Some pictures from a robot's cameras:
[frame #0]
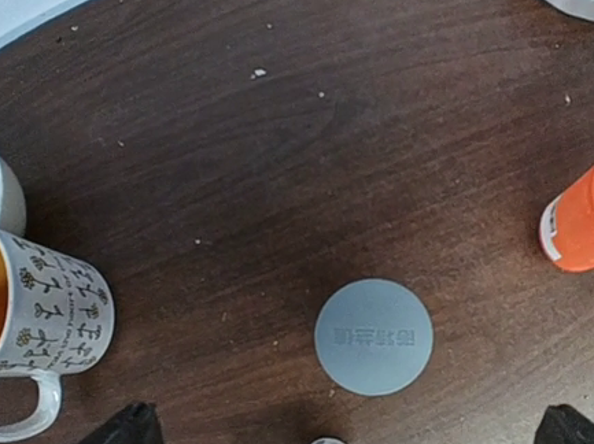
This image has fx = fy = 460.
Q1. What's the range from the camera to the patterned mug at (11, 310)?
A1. 0.206 metres

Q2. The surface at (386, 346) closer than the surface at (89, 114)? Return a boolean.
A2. True

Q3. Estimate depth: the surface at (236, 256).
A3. 0.322 metres

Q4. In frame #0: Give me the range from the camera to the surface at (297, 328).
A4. 0.304 metres

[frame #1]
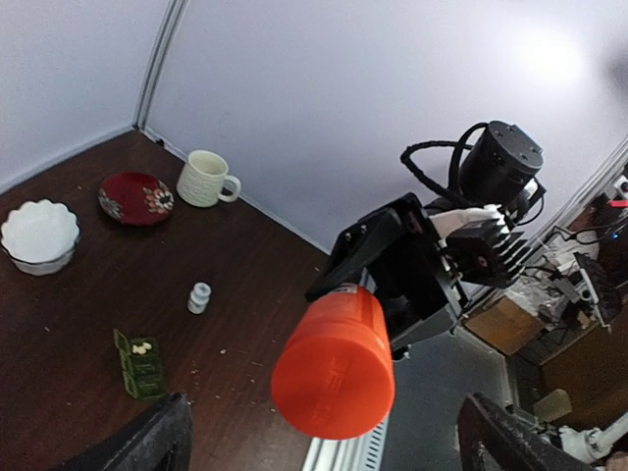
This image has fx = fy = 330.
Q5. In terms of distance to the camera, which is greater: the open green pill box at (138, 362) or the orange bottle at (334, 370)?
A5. The open green pill box

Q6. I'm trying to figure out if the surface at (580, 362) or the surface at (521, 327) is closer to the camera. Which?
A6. The surface at (521, 327)

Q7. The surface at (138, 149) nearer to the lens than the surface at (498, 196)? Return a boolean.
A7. False

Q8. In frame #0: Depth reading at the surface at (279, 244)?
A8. 0.320 metres

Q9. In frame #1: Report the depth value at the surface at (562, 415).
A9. 1.904 metres

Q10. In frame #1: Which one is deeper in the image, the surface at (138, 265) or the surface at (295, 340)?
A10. The surface at (138, 265)

